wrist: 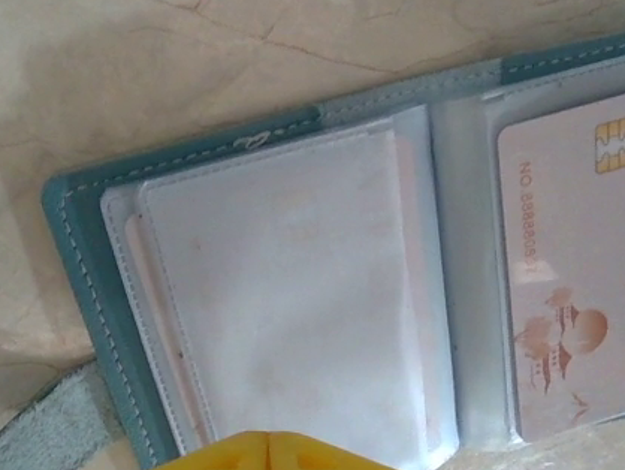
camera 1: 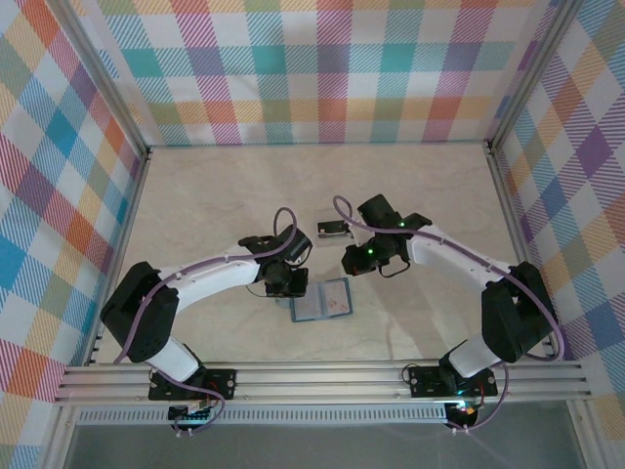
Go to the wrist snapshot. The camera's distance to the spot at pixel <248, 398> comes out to 12.9 cm.
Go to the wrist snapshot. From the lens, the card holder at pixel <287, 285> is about 12.2 cm away.
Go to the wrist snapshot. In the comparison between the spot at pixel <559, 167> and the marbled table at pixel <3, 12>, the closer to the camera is the marbled table at pixel <3, 12>.
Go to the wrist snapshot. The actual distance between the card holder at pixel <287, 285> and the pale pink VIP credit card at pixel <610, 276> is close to 8.2 cm.
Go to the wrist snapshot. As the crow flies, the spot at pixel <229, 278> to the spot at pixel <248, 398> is 3.0 cm.
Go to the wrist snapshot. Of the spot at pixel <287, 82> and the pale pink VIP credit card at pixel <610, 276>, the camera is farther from the pale pink VIP credit card at pixel <610, 276>.
